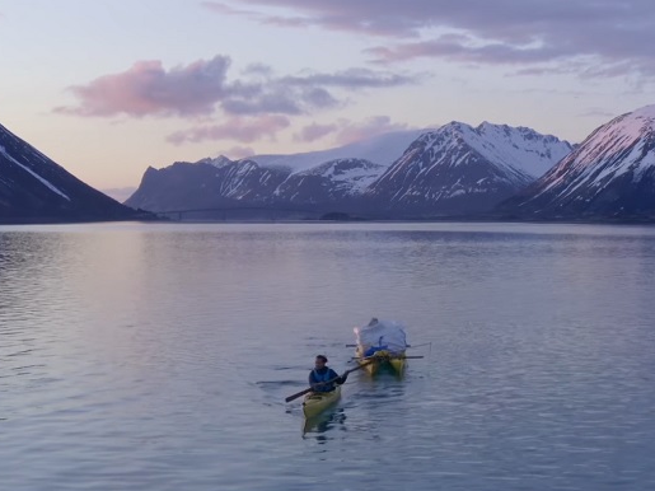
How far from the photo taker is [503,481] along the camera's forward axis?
118 ft

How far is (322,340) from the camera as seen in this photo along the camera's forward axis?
241 feet

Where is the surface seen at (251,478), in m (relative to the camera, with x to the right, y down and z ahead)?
(-2.50, 7.67, 36.59)

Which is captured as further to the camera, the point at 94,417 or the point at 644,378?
the point at 644,378

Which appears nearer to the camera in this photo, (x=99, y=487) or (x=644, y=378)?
(x=99, y=487)

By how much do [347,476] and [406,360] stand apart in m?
26.3

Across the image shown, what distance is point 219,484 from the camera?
36.0m

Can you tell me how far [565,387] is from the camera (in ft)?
174

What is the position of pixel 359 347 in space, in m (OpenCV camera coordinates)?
(1.79, 5.74, 62.36)

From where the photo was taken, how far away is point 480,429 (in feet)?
143

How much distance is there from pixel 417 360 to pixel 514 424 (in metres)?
19.3

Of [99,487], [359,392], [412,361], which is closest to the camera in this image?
[99,487]

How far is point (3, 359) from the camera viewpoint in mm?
63124

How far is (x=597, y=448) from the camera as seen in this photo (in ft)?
133

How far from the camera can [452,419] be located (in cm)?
4589

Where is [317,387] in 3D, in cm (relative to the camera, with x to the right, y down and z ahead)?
(-44, 618, 4849)

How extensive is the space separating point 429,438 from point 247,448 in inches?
276

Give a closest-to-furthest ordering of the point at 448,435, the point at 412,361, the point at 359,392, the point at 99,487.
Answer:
1. the point at 99,487
2. the point at 448,435
3. the point at 359,392
4. the point at 412,361

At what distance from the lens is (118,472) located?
37451 mm

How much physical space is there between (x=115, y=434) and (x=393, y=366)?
763 inches

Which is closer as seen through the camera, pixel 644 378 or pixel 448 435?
pixel 448 435

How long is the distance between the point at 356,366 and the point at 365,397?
5514 mm

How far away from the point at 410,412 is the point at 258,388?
907 centimetres
